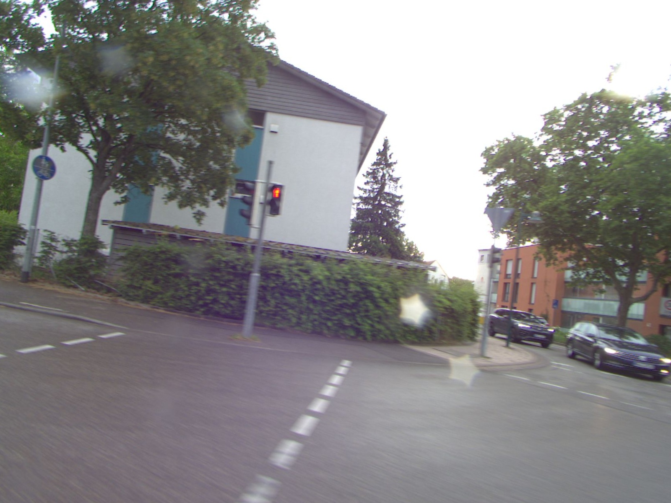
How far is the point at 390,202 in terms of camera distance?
131 ft

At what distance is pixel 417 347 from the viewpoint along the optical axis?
11090mm

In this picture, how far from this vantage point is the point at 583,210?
23379mm

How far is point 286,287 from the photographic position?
399 inches

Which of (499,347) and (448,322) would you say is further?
(499,347)

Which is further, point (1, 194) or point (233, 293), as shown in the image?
point (1, 194)

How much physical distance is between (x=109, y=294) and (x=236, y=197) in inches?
295

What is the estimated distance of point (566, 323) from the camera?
4283 cm

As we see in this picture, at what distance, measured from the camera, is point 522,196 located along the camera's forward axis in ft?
76.5

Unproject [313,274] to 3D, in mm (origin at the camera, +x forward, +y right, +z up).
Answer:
(10272, -542, -548)

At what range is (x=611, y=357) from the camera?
12898 mm

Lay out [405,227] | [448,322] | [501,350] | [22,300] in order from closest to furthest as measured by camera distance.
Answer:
[22,300] < [448,322] < [501,350] < [405,227]

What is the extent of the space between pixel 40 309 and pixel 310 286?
5.60 m

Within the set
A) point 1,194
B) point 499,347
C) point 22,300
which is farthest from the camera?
point 1,194

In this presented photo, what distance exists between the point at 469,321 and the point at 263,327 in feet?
26.8

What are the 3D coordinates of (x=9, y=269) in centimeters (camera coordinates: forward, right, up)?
(1075, -869, -47)

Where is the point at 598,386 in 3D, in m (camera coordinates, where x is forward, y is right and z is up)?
(9.50, 5.96, -2.95)

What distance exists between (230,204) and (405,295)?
335 inches

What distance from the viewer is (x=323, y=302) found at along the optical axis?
10422 mm

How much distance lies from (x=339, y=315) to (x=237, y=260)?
288 centimetres

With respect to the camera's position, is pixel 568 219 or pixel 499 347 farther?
pixel 568 219

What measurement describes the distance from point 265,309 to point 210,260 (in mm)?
1706

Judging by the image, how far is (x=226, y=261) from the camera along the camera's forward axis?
987cm
